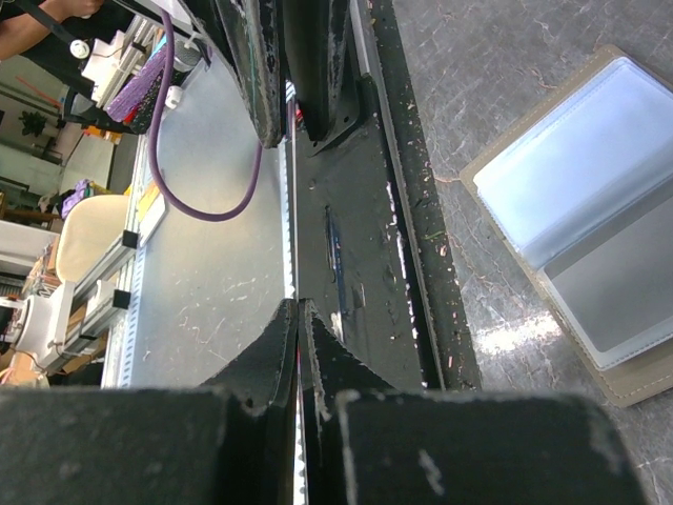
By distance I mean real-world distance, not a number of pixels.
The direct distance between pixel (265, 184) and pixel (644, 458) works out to 38.5 centimeters.
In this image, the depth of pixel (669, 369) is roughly 19.3 centimeters.
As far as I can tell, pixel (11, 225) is 314.9 centimeters from the camera.
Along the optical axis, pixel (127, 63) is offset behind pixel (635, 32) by 92.7 centimeters.
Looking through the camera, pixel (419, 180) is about 33.6 centimeters away.
